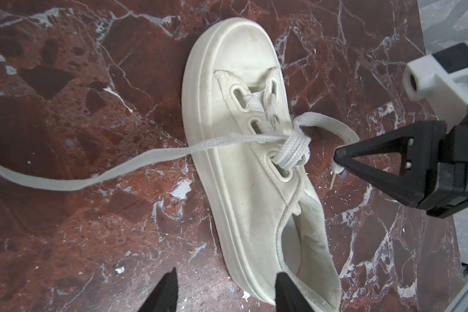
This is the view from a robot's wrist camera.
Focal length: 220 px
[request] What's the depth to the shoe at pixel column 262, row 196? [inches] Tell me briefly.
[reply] That's 6.3 inches.
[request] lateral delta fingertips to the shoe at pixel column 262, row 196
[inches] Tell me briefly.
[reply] I'd say 1.1 inches right.
